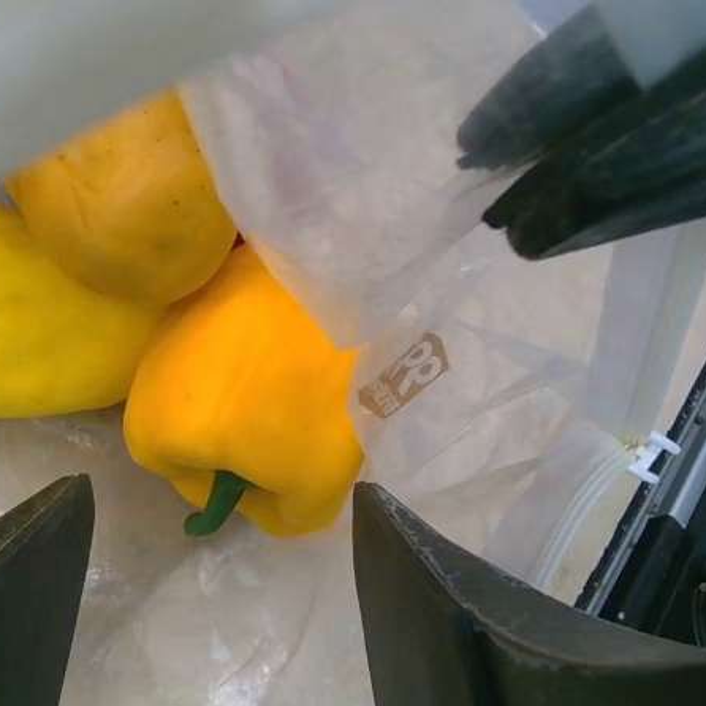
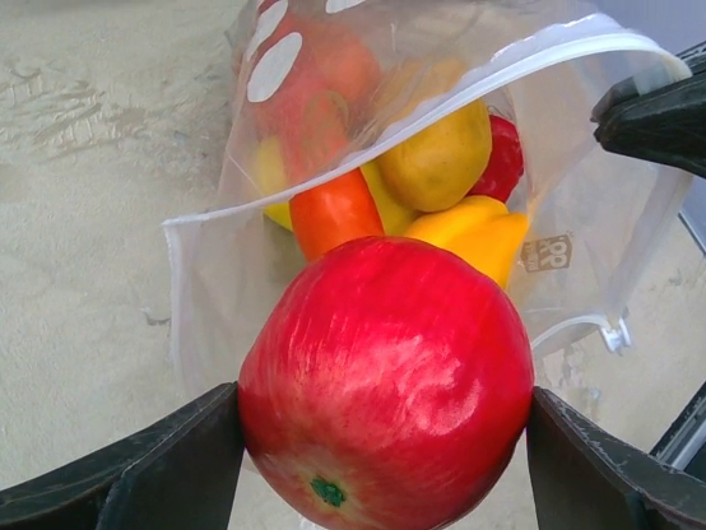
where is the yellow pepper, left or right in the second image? right
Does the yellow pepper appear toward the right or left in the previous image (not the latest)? left
